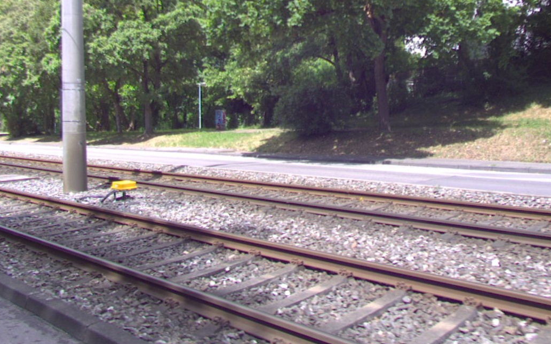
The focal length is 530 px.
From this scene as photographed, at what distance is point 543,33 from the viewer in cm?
2424

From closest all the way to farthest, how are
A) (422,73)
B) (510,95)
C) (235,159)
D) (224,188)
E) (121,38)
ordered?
(224,188) < (235,159) < (510,95) < (121,38) < (422,73)

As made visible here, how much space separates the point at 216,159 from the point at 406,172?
9.16 m

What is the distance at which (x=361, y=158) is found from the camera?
18654 mm

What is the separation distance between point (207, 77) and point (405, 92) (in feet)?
83.5

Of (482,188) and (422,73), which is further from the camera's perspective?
(422,73)

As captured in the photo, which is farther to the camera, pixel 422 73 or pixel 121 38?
pixel 422 73

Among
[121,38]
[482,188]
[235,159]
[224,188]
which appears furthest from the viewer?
[121,38]

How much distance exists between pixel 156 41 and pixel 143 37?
2.34ft

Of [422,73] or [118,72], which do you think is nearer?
[118,72]

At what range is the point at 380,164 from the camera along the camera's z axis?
55.7 feet

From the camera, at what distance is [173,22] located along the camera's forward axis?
29.6 metres

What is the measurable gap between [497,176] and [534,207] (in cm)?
517

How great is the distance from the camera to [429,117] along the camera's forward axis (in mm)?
26363

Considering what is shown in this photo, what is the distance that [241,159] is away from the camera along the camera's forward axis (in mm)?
21548

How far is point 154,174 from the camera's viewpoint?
14.4 meters

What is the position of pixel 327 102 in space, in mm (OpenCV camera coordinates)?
(2184, -2815, 21852)

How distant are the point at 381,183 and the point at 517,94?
16.5 meters

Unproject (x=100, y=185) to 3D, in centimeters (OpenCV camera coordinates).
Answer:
(-410, 28, 1301)

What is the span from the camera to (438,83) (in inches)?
1230

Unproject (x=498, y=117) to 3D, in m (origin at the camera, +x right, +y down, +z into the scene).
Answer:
(10.13, -2.38, 23.28)

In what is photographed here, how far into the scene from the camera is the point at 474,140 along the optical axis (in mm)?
17469

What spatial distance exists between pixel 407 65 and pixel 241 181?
85.2ft
